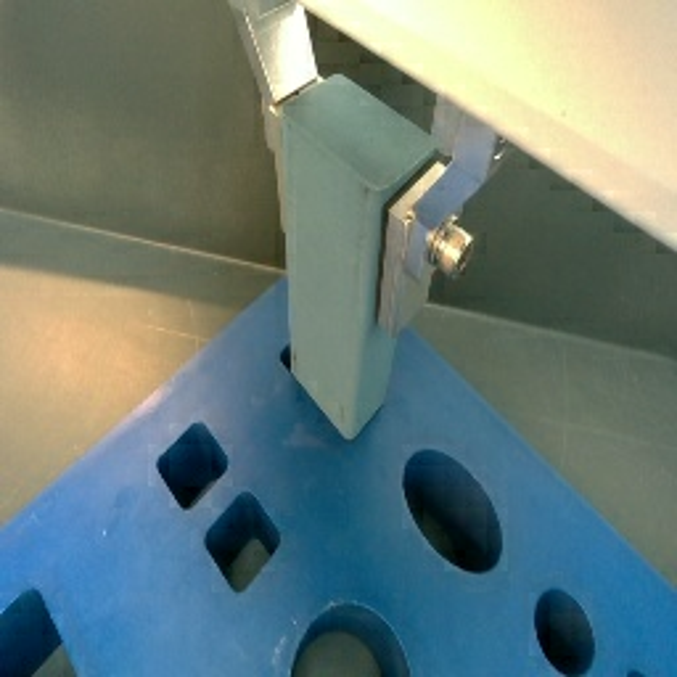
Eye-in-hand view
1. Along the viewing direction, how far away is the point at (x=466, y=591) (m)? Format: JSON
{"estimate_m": 0.158}
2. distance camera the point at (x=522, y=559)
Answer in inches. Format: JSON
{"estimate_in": 6.5}
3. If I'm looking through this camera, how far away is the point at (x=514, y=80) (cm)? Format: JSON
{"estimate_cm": 7.0}
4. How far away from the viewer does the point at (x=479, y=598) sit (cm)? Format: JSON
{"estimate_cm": 15.7}
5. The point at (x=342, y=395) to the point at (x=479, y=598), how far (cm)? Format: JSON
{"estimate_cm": 7.9}
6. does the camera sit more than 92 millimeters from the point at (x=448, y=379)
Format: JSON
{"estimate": true}
